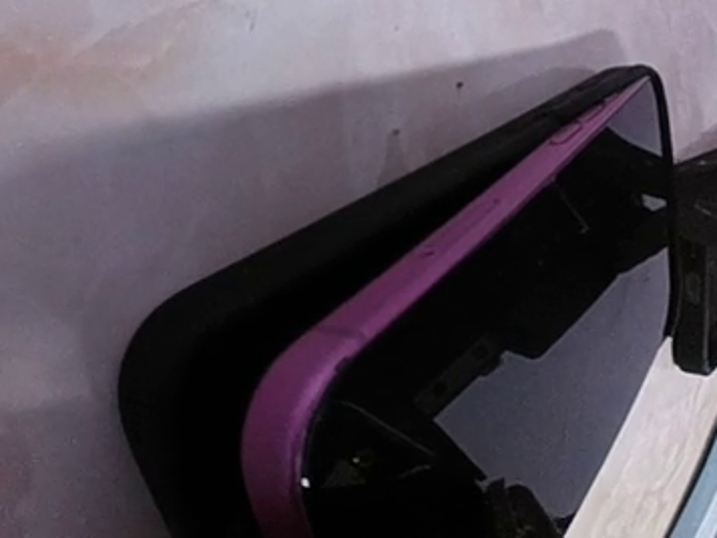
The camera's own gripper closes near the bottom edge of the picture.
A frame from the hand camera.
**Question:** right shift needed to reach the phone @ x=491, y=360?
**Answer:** yes

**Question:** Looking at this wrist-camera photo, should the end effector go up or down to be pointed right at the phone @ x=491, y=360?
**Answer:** up

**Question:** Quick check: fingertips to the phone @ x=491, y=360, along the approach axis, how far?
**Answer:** ~1.8 cm

